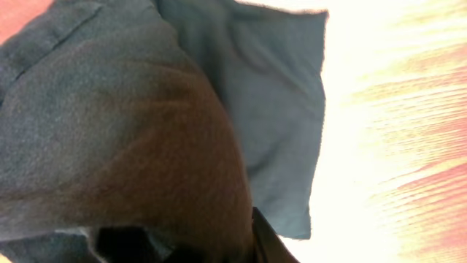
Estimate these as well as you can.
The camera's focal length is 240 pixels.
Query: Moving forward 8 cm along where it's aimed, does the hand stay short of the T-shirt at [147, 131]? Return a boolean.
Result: False
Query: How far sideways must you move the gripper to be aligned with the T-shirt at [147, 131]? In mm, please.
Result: Left 49 mm
